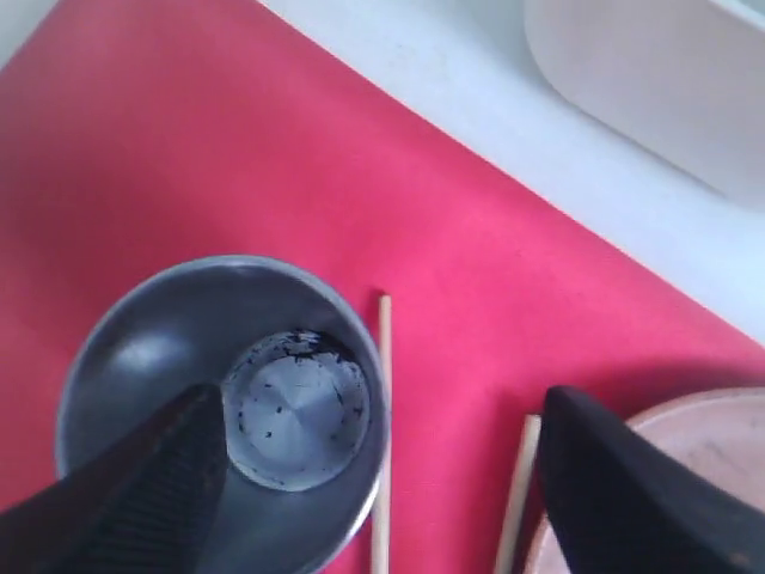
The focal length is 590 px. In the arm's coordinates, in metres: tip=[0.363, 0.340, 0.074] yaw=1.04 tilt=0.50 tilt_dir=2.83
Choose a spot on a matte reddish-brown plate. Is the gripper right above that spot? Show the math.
Matte reddish-brown plate: at (710, 431)
Where the gripper would land: (392, 421)
Offset right in the picture ≈ 0.096 m
Offset up in the picture ≈ -0.008 m
Picture right, in the arm's axes = (cos(yaw), sin(yaw)) = (cos(1.04), sin(1.04)) = (0.506, 0.862)
Picture up, in the arm's axes = (-sin(yaw), cos(yaw)) = (-0.862, 0.506)
Move = offset right × picture right + offset up × picture up = 0.096 × (0.506, 0.862) + (-0.008) × (-0.862, 0.506) = (0.055, 0.079) m
Target = tip + move = (0.363, 0.340) + (0.055, 0.079) = (0.418, 0.419) m
Distance to move = √(0.055² + 0.079²) = 0.096 m
Lined up (within 0.02 m)? 0.096 ≥ 0.02, so no
